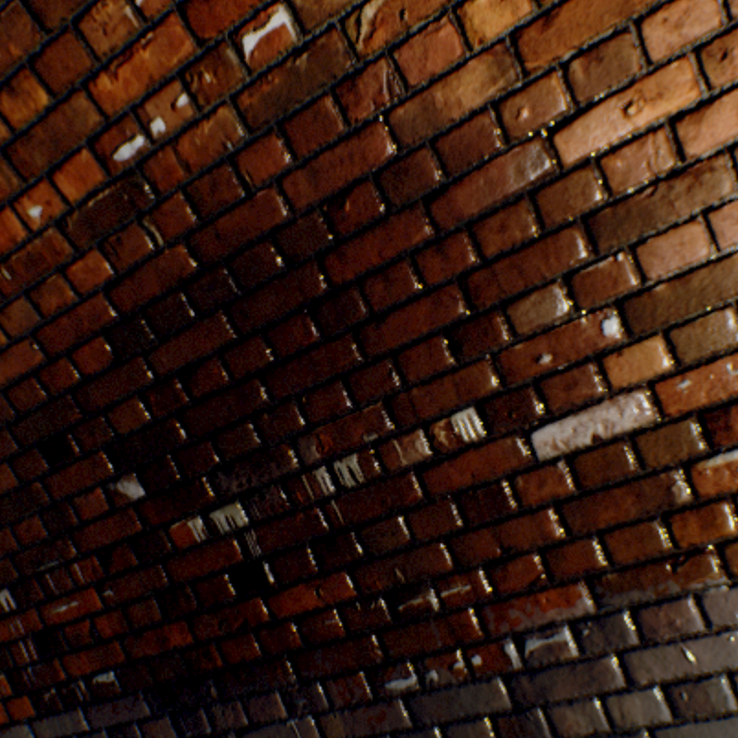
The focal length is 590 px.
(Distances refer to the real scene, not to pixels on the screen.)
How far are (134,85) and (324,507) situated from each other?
1066 mm

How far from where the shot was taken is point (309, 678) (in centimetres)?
157

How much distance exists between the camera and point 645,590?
1.29 metres

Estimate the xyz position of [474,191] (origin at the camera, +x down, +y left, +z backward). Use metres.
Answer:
(-0.37, -0.22, -1.28)

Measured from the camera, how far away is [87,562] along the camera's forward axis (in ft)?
5.78

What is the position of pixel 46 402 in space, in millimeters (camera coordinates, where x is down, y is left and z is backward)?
(105, 941, -1678)

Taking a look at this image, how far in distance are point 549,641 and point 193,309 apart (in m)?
1.19

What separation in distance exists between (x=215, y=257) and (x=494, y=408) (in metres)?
0.76

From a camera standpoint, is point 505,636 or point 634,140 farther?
point 505,636

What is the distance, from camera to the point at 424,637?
4.77 ft

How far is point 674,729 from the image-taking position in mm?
1284

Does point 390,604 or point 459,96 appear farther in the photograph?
point 390,604

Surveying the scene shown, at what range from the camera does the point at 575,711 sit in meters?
1.35

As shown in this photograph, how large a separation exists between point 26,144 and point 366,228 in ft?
2.68

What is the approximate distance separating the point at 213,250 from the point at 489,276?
0.65 meters

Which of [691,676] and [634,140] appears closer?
[634,140]

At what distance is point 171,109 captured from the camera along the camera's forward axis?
132 cm

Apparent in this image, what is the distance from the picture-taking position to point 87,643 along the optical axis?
5.91 feet

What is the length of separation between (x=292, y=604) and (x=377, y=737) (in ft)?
1.38

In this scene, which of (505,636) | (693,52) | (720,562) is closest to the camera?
(693,52)

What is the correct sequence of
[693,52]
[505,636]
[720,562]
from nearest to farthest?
[693,52]
[720,562]
[505,636]

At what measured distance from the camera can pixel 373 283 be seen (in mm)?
1374

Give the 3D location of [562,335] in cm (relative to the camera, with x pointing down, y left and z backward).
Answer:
(-7, -41, -129)
